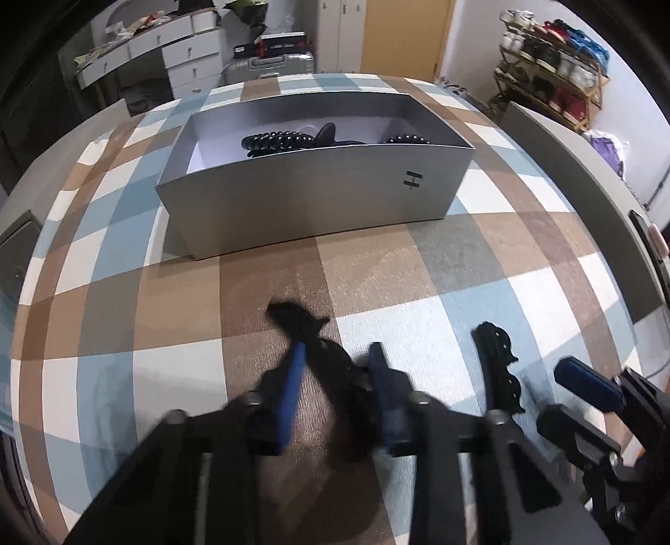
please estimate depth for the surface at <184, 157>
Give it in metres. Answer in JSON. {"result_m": 0.133}
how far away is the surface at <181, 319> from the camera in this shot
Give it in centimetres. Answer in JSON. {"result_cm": 13.2}
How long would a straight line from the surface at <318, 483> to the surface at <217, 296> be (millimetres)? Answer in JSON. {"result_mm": 116}
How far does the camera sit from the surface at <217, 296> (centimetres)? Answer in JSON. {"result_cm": 14.0}
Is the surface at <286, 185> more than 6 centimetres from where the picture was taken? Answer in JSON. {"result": true}
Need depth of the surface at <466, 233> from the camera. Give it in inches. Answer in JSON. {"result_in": 6.9}
